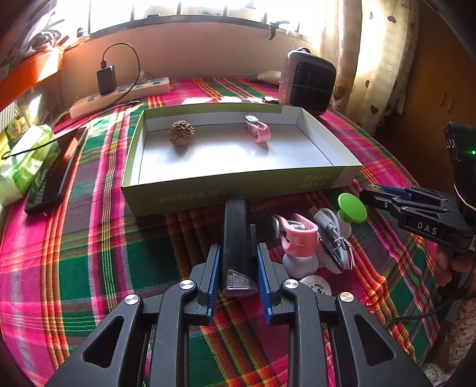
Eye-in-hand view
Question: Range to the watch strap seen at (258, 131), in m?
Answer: I'd estimate 0.214 m.

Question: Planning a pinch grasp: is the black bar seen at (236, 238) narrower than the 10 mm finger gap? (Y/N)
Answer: N

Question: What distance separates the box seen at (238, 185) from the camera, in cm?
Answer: It's roughly 14.3 cm from the lens.

